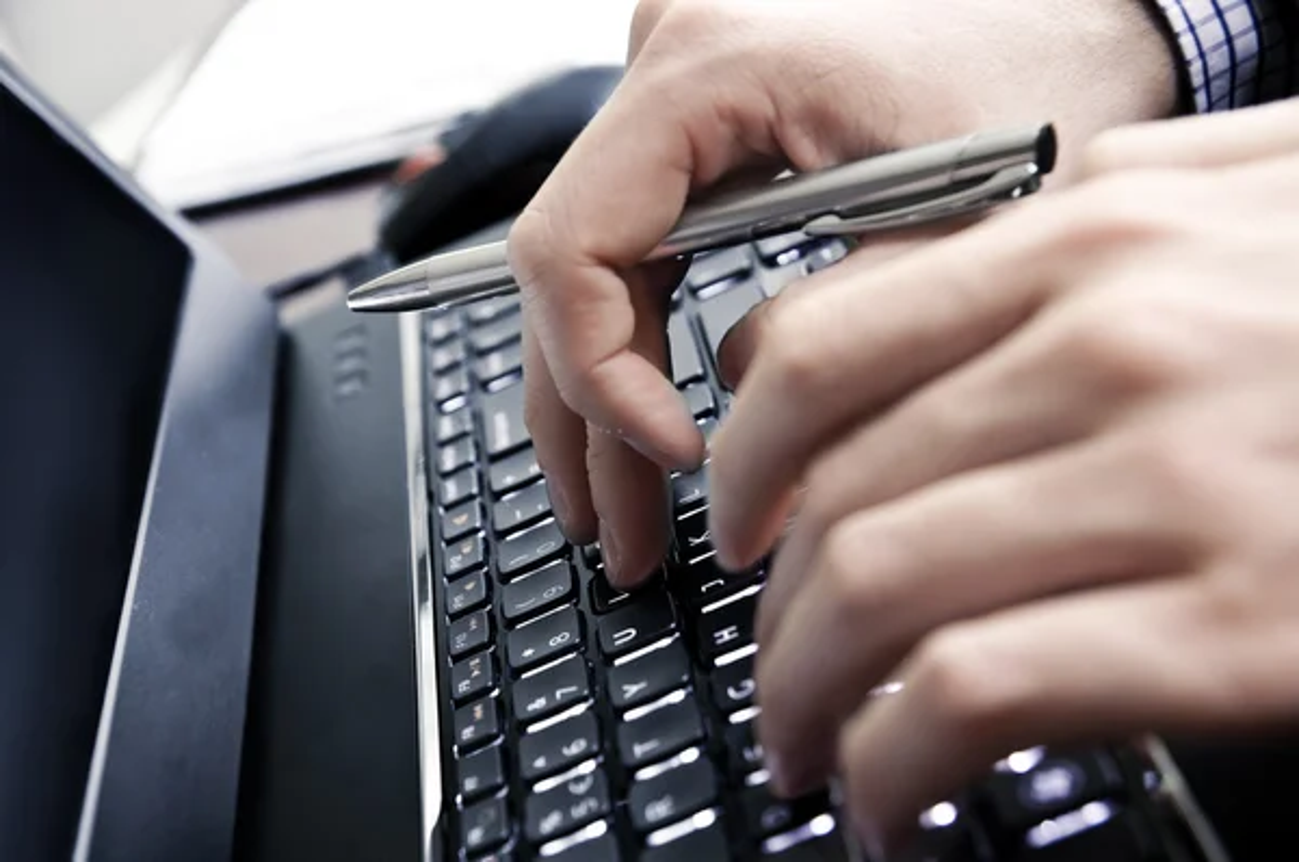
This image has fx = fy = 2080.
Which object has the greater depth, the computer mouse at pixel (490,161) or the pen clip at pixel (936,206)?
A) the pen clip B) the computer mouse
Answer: B) the computer mouse
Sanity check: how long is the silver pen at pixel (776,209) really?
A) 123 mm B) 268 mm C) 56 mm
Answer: A) 123 mm
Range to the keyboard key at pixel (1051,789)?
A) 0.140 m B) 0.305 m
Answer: B) 0.305 m
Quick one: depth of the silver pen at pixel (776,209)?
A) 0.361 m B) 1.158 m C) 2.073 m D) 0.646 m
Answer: A) 0.361 m
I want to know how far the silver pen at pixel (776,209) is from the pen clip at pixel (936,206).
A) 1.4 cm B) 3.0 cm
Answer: B) 3.0 cm
